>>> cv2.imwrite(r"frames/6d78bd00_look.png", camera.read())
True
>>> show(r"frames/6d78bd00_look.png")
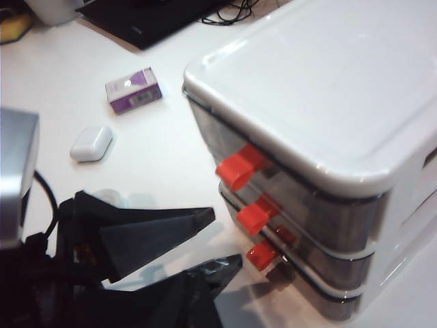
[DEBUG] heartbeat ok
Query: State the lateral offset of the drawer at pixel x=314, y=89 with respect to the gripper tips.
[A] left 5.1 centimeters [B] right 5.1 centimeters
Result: B
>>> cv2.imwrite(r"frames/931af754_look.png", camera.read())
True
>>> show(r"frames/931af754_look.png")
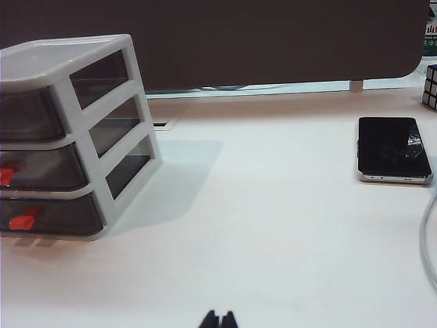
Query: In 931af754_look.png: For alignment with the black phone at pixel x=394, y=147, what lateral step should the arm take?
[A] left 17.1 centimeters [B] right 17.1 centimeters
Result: B
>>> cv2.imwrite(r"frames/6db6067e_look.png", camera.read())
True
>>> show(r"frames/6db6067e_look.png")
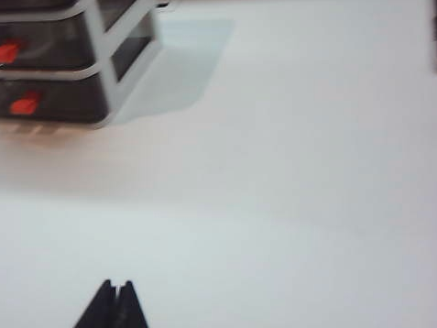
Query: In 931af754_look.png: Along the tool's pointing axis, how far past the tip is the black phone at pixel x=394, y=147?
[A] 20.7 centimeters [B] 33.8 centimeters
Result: B
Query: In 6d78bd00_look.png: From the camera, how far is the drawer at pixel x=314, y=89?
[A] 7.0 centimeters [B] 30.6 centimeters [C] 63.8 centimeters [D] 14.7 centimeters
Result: D
